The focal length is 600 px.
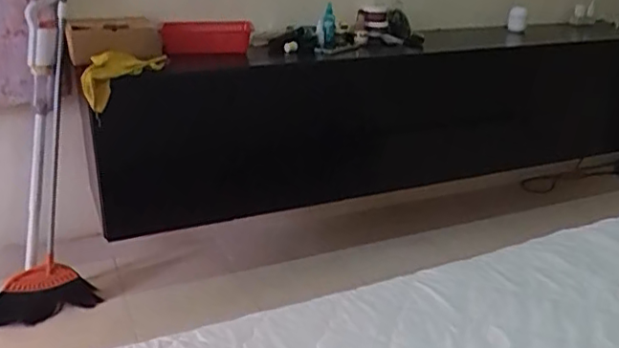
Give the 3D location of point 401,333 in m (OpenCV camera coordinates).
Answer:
(0.153, 0.266, 1.002)

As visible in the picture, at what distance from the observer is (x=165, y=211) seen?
6.137ft

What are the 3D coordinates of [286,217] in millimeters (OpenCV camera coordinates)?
(-93, 177, 2441)

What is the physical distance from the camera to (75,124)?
1.916 m

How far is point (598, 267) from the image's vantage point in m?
1.278

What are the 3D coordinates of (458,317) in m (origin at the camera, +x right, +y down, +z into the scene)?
(0.257, 0.248, 1.035)

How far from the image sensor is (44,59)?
5.839ft

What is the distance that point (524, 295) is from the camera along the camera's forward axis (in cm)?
110.7

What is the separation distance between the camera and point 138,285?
2104 millimetres

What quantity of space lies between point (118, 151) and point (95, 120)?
24.9 centimetres

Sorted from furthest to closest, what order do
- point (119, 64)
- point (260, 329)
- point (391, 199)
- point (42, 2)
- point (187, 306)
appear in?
1. point (391, 199)
2. point (187, 306)
3. point (42, 2)
4. point (119, 64)
5. point (260, 329)

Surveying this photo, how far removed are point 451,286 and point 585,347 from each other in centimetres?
24.1

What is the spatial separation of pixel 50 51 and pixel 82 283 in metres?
0.773

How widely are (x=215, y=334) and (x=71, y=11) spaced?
44.73 inches

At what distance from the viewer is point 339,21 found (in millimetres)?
1976

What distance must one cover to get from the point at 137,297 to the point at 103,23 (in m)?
0.938

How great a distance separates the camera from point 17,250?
1973 mm

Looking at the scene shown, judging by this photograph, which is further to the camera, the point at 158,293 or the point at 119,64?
the point at 158,293

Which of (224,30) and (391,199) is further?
(391,199)

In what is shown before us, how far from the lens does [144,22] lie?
5.462 feet

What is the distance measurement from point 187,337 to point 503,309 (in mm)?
544

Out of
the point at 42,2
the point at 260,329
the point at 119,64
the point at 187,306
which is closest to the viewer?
the point at 260,329

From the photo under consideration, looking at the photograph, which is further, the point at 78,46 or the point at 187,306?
the point at 187,306
